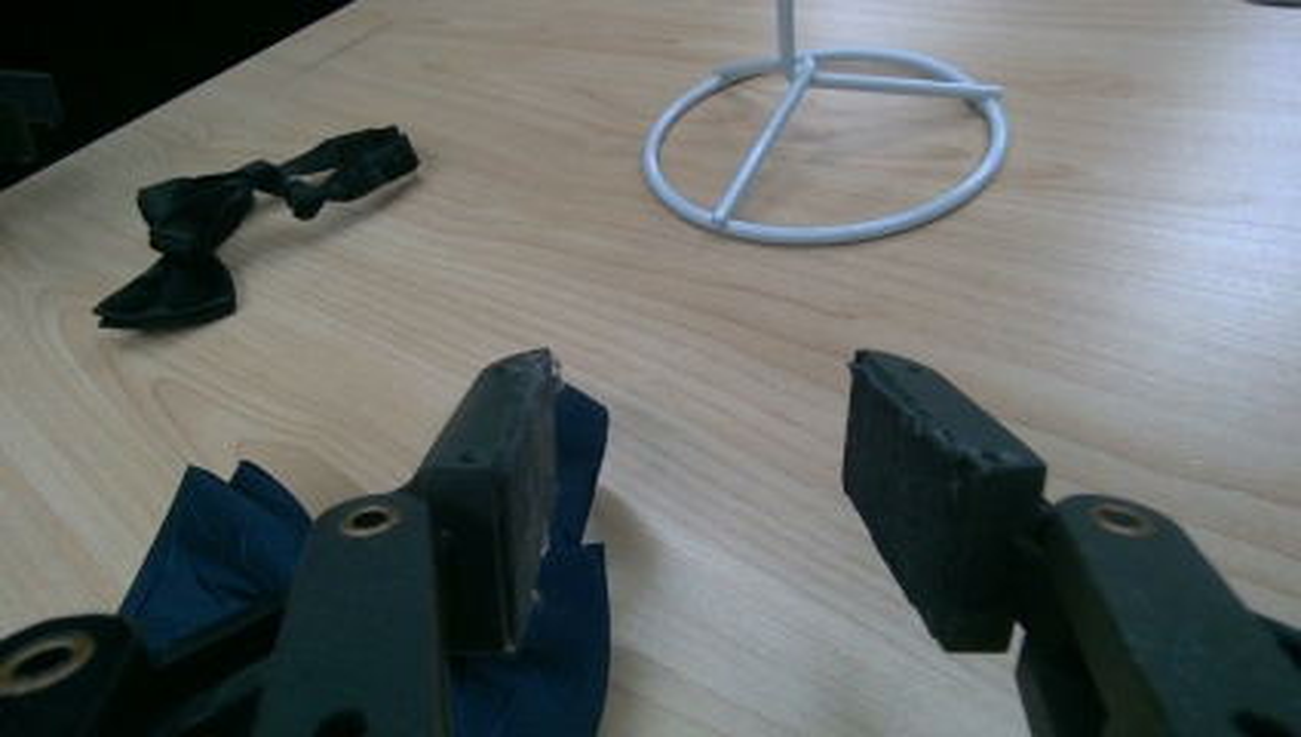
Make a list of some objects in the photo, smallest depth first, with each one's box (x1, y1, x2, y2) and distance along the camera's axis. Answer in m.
navy blue bow tie: [120, 387, 611, 737], 0.154 m
black bow tie: [95, 126, 420, 329], 0.265 m
white metal stand: [644, 0, 1010, 246], 0.275 m

